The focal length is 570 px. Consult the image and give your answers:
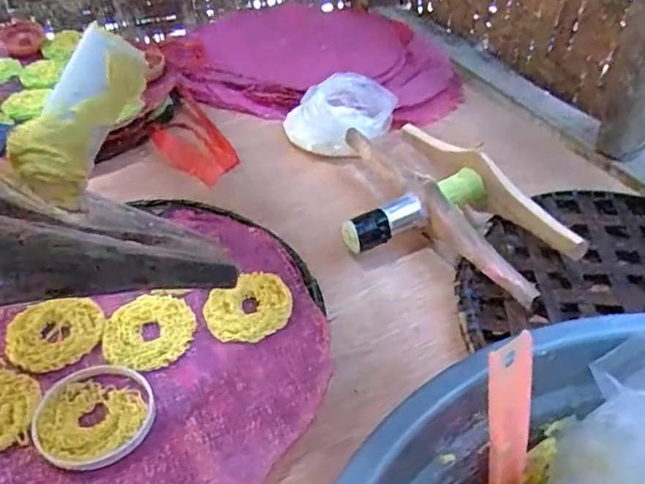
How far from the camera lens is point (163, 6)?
1183 millimetres

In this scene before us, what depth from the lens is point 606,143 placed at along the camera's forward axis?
0.804 meters

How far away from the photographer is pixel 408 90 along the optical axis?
0.860 meters

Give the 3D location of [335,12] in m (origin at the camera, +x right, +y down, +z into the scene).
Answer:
(0.030, -0.530, 1.321)

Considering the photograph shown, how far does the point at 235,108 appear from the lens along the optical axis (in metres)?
0.815

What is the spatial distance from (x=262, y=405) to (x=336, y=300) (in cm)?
13.4

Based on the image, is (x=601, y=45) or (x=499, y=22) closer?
(x=601, y=45)

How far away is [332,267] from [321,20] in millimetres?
900

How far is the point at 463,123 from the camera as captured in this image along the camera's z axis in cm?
78.4

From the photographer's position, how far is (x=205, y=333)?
1.684 ft

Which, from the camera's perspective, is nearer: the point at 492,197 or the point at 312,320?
the point at 312,320

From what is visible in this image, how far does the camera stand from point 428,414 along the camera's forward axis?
28.0 centimetres

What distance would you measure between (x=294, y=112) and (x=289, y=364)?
37.1cm

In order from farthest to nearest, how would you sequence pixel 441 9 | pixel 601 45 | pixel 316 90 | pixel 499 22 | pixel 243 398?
pixel 441 9 > pixel 499 22 > pixel 601 45 > pixel 316 90 > pixel 243 398

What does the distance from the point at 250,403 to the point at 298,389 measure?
40mm

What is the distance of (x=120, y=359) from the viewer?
0.491m

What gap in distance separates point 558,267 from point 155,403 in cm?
39.4

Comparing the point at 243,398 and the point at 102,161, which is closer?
the point at 243,398

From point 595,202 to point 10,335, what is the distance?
0.598m

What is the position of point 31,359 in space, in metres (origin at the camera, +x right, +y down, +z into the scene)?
(-0.249, 0.101, 0.489)

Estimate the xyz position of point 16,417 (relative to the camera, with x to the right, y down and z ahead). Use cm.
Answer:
(-24.0, 13.8, 44.8)

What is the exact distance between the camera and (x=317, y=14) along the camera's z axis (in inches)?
51.71

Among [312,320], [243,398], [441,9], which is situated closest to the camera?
[243,398]
